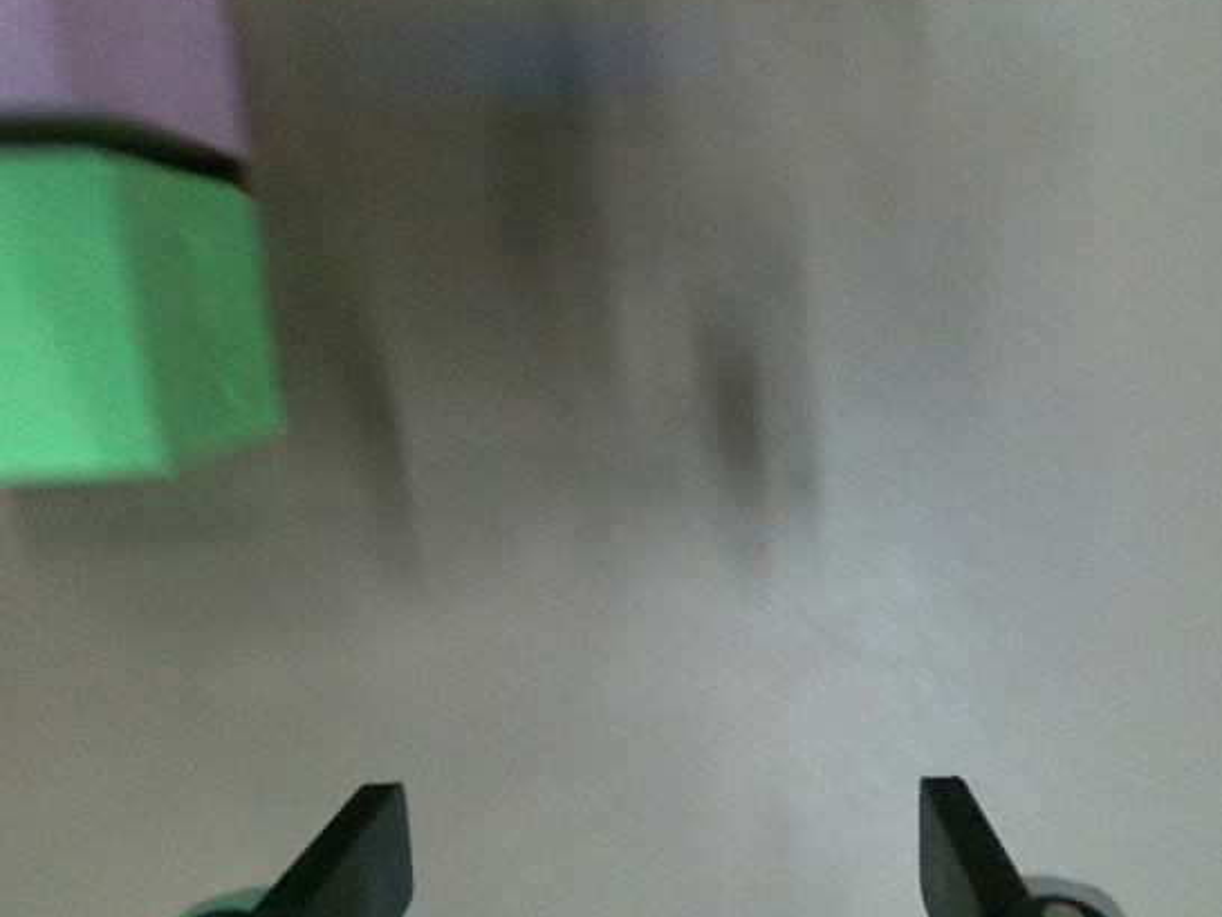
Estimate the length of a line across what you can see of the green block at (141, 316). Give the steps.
Actual size: about 5.9 cm
Endpoints: (141, 160), (141, 476)
Size in pixels = 476 - 160 = 316 px
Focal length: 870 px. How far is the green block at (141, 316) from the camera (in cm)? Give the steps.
Depth = focal length * actual size / size in pixels = 870 * 5.9 / 316 = 16.2 cm
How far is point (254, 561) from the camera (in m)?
0.229
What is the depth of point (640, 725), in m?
0.243
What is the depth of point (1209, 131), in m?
0.220
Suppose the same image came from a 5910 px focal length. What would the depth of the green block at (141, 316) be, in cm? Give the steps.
Depth = focal length * actual size / size in pixels = 5910 * 5.9 / 316 = 110.3 cm
